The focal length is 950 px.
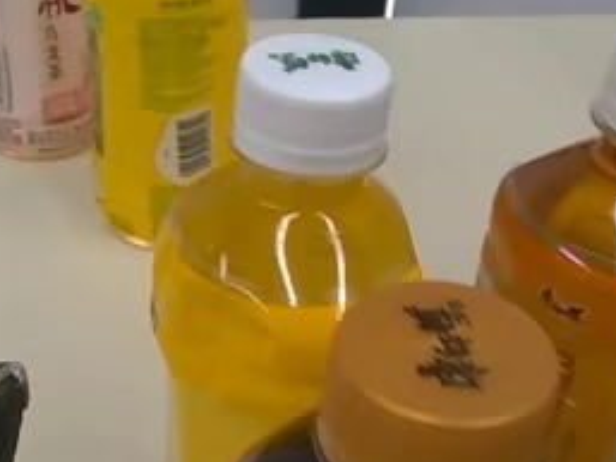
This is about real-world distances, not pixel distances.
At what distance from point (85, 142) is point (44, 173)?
2.4 cm

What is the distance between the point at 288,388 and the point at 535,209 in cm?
7.1

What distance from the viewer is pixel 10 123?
1.386 ft

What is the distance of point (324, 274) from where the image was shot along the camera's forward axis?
18.4 cm

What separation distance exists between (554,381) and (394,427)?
0.071 ft

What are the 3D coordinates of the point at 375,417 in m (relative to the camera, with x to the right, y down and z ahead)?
(0.008, 0.023, 0.113)

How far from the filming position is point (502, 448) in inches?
4.43

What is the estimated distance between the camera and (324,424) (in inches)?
4.83

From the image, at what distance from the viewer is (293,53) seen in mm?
185

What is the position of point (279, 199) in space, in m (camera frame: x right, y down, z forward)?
(-0.006, -0.006, 0.186)

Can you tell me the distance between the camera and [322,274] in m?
0.184

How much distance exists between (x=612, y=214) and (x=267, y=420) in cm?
8.5

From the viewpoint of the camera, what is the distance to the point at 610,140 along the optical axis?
7.99 inches

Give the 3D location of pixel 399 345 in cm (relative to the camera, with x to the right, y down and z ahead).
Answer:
(1.1, 1.5, 12.0)

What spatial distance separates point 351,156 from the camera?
179 millimetres

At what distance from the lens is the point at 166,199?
36.9 cm
